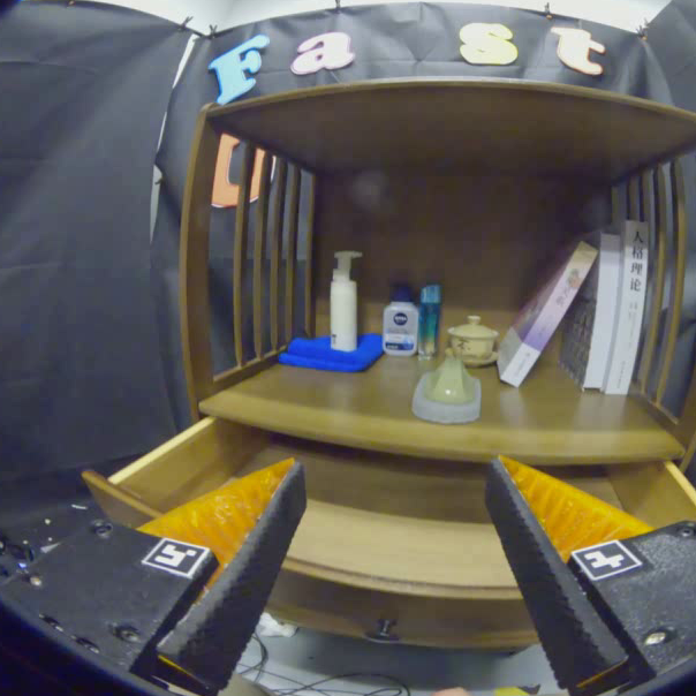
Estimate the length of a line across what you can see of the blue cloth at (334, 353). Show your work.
Real span ≈ 15.7 cm
Opposite edges: (284, 353), (381, 353)
Span in pixels = 381 − 284 = 97 px
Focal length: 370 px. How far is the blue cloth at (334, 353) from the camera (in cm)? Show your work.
Depth = focal length × real span / span in pixels = 370 × 15.7 / 97 = 59.9 cm
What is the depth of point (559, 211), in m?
0.581
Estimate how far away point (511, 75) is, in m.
0.878
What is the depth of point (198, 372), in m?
0.376
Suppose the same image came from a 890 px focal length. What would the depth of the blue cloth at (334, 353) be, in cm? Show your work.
Depth = focal length × real span / span in pixels = 890 × 15.7 / 97 = 144.1 cm
